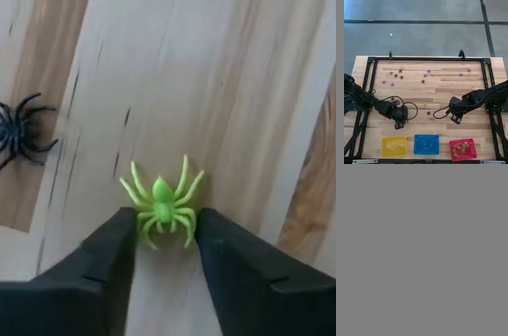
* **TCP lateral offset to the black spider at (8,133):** 5.1 centimeters to the left
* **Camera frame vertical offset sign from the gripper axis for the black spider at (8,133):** up
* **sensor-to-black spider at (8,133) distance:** 9.1 centimeters
